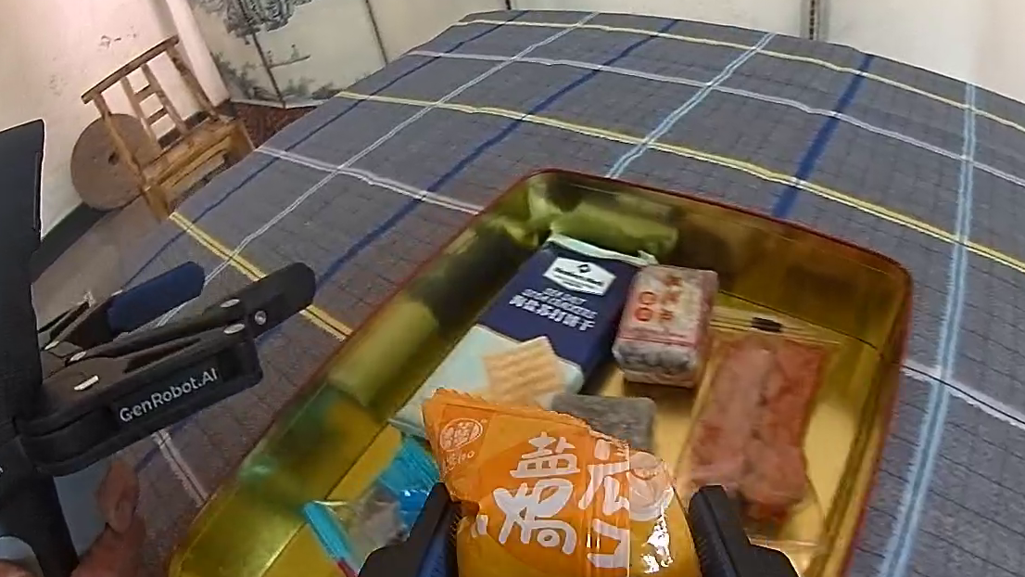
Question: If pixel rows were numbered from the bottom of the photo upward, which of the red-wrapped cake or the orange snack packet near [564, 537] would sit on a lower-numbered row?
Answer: The orange snack packet

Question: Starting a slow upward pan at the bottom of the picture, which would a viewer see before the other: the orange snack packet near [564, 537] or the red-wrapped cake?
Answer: The orange snack packet

